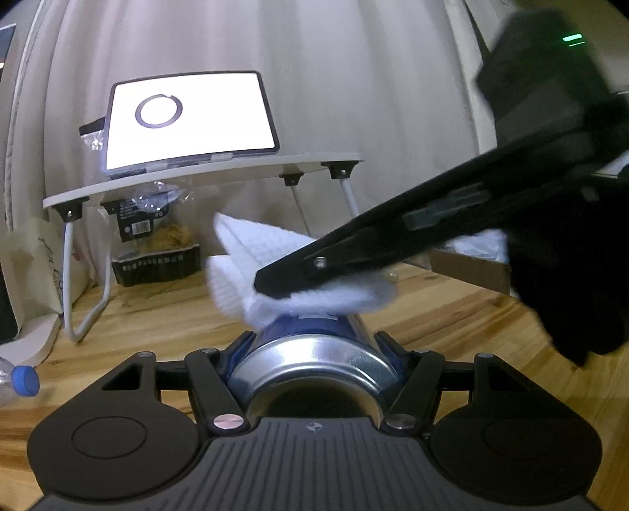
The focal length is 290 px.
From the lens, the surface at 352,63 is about 714 mm away.
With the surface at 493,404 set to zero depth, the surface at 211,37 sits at 507 mm.
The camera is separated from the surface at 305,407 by 85 mm.
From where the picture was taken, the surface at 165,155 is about 315 mm away.
